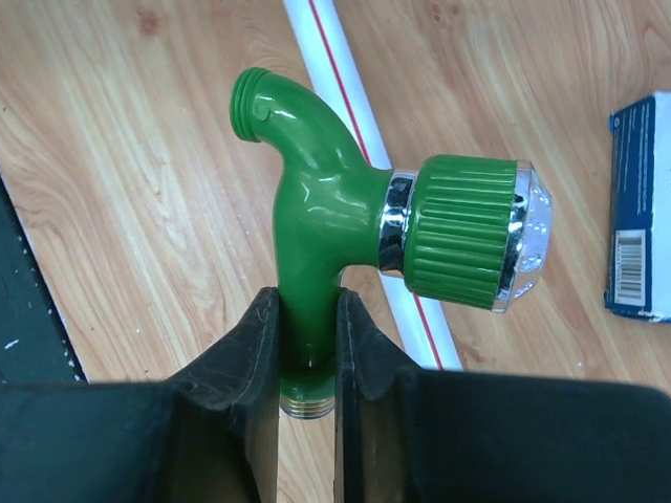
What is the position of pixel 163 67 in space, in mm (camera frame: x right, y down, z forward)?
(-100, -107, 254)

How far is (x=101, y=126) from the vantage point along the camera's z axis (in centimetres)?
25.2

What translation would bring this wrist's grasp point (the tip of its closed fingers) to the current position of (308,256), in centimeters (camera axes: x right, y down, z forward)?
(0.8, -1.6, -3.1)

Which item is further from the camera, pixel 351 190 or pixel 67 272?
pixel 67 272

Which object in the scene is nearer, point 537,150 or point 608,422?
point 608,422

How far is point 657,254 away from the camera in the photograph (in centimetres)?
22.9

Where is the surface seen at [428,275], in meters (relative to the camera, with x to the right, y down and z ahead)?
(0.021, 0.005, 0.106)

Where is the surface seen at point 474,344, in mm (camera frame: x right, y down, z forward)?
(77, 52, 256)

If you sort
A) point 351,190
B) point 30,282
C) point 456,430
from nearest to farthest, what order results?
point 456,430, point 351,190, point 30,282

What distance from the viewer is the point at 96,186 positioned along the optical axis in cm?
25.1

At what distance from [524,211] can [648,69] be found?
23.3 centimetres

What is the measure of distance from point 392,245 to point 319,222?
2.0 centimetres

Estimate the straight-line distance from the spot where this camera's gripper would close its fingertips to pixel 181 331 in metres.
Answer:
0.128

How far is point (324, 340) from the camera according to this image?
100mm

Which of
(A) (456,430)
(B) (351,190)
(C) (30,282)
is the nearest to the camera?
(A) (456,430)

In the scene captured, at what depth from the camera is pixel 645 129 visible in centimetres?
23.5

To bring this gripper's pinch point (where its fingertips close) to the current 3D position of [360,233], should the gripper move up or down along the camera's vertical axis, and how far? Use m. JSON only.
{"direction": "up", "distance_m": 0.022}

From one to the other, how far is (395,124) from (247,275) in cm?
12.0

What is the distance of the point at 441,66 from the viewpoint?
260 mm

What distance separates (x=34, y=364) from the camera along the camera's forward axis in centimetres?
24.4

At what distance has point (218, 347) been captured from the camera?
94 millimetres

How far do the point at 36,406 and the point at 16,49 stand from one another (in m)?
0.305

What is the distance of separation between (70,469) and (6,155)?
28.9 cm

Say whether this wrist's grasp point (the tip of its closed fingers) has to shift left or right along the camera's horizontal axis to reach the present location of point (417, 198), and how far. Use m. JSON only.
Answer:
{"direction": "right", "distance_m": 0.035}

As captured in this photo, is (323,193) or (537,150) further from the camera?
(537,150)

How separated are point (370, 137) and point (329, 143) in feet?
0.401

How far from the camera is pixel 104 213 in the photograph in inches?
9.86
